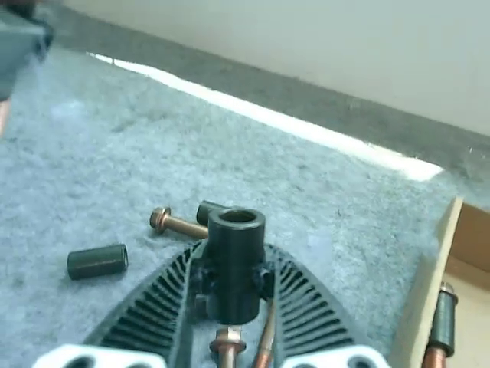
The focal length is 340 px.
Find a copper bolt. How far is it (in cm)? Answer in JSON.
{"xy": [228, 345], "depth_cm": 19.1}
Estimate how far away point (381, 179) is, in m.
0.331
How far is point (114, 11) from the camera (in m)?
0.574
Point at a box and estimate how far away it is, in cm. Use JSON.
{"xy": [462, 264], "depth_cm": 25.9}
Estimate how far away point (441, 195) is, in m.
0.319
